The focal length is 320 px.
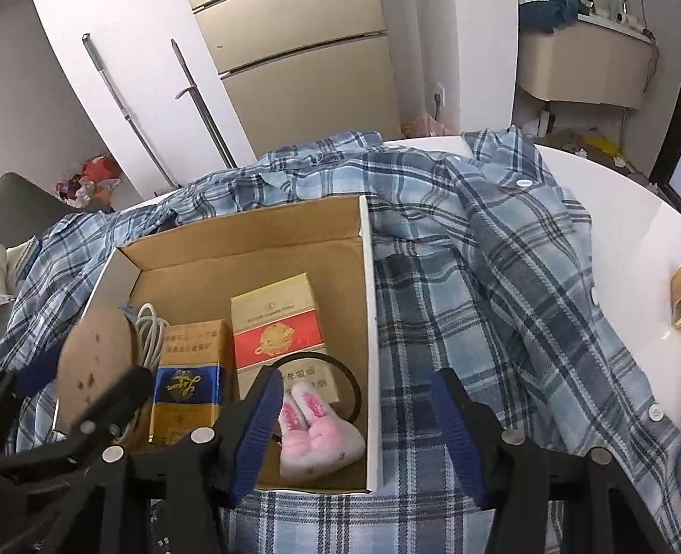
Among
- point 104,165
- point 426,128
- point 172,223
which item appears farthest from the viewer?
point 104,165

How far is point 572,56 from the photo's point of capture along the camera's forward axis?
2.500ft

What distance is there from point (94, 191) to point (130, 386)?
2819mm

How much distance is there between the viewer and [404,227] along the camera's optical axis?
23.6 cm

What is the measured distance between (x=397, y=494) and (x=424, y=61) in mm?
1582

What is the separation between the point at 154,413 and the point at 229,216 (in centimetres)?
15.3

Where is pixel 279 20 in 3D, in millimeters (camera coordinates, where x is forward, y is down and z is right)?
(691, -729, -180)

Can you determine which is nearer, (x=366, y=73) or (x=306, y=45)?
(x=306, y=45)

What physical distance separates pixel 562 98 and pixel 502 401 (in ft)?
4.63

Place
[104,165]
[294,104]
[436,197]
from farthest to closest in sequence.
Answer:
[104,165] → [294,104] → [436,197]

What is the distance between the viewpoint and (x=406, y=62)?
4.107ft

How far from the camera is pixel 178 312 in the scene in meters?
0.24

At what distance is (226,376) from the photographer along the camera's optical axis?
18.6cm

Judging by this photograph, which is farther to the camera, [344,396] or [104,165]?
[104,165]

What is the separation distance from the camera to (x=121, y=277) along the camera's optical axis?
0.26m

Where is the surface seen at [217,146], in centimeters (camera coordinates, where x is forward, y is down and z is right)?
(119.0, -53.9, -50.8)

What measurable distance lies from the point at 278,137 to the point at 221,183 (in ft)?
2.70

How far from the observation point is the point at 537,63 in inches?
33.71

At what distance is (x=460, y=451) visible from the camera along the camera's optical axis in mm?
78

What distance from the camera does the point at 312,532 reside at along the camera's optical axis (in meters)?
0.13

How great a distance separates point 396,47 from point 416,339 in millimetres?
1492

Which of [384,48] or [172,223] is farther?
[384,48]

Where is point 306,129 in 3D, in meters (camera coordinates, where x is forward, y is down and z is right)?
(1.001, -0.495, -0.117)
